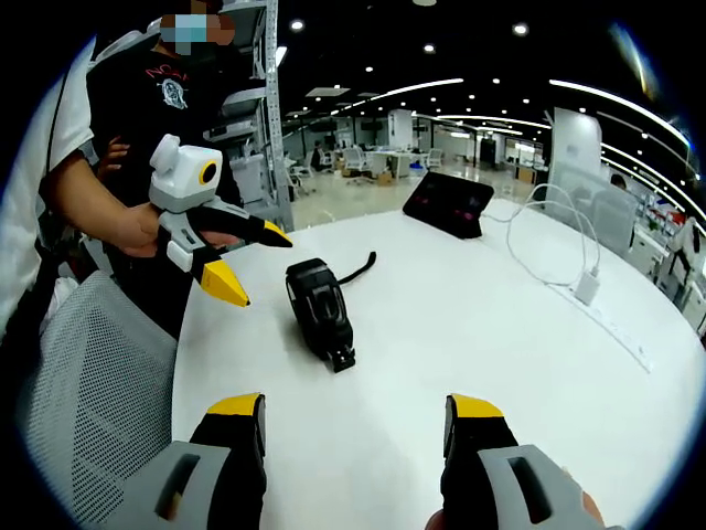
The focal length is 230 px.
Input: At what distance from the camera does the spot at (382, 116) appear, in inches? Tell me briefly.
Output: From the lens, the spot at (382, 116) is about 182.1 inches away.
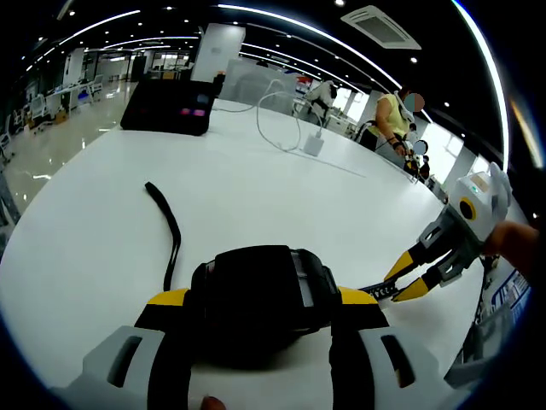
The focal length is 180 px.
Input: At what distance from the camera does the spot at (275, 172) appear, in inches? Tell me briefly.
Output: From the lens, the spot at (275, 172) is about 13.5 inches away.
